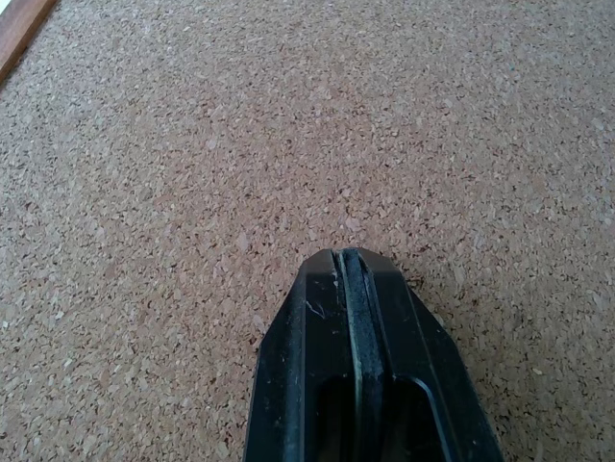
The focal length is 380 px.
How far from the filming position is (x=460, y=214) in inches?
4.37

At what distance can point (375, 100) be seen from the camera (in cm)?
13.1

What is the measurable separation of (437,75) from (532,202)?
0.183 feet

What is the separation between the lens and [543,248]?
0.345 feet

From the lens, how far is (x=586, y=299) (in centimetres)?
9.9

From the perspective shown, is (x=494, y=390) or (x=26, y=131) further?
(x=26, y=131)

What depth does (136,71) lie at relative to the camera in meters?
0.143

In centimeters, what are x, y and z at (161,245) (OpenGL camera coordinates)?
(-4.3, -0.4, -11.2)

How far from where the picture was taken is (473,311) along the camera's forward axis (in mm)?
99

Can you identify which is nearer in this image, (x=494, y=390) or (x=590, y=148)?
(x=494, y=390)

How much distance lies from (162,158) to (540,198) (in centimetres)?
11.9

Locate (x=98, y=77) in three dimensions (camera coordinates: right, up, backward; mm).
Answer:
(-80, 60, -143)

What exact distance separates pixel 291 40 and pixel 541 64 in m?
0.091

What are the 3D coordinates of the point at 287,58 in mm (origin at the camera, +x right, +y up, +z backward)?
(-7, 65, -141)

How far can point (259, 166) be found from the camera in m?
0.122

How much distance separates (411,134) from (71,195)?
0.112 m

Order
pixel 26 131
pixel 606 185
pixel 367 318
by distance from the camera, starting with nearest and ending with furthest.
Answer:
pixel 367 318
pixel 606 185
pixel 26 131

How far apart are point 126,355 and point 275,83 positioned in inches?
3.97

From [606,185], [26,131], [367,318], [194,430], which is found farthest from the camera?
[26,131]

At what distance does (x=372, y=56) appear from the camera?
0.457 feet

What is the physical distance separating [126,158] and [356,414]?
0.109 metres

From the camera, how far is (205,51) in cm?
14.6

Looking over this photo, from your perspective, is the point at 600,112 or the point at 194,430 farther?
the point at 600,112
